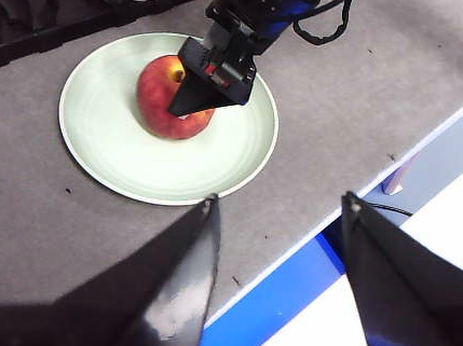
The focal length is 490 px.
Estimate from the photo: is the plate near (147, 168) within 0.65 meters of the gripper's fingertips in a straight line? True or false? True.
Does the apple lie to the right of the claw here? True or false? False.
Starting at the apple in the picture, would you move down or up to reach the plate near (147, 168)? Down.
